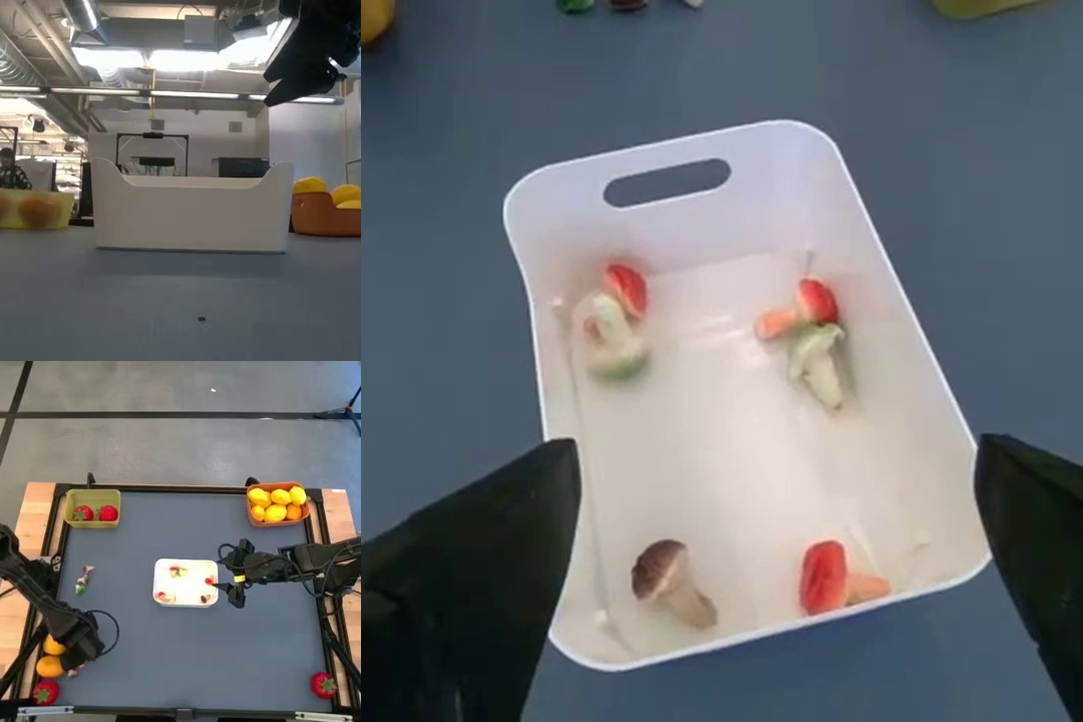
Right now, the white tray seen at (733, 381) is 194 mm from the gripper tips.
